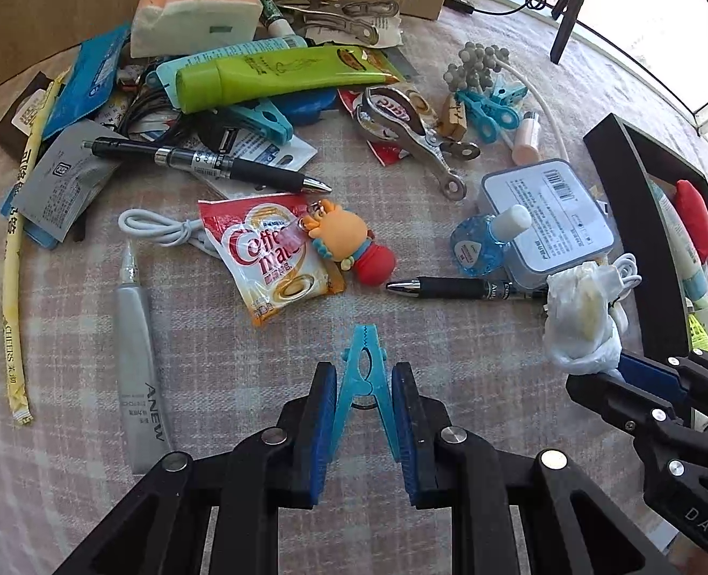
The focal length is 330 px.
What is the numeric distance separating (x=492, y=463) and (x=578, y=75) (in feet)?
1.531

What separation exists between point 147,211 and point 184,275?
0.131 feet

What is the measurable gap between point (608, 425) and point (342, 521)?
19.3cm

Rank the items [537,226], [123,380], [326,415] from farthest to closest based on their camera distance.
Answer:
[537,226]
[123,380]
[326,415]

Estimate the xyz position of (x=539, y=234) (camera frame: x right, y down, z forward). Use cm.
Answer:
(9.6, -2.7, 15.0)

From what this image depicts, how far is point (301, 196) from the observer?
0.538 feet

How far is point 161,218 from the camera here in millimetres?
143

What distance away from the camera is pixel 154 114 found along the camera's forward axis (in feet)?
0.521

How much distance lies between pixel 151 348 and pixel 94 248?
0.072 meters

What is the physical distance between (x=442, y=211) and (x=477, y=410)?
0.113 meters

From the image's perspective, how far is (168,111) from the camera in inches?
6.31

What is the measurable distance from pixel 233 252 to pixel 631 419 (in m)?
0.176

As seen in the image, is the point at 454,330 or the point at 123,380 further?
the point at 454,330

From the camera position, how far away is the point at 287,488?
6.5 cm

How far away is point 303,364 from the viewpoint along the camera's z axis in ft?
0.485

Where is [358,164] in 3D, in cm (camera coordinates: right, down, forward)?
(0.2, -7.1, 18.0)

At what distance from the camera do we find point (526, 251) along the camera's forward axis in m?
0.148

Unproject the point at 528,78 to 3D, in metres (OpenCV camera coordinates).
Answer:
(0.174, -0.211, 0.249)

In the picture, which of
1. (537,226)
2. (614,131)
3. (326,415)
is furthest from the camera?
(614,131)

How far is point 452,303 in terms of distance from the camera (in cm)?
16.9

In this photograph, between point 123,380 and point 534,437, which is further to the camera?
point 534,437

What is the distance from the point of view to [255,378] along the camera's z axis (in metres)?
0.142

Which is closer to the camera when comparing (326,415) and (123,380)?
(326,415)
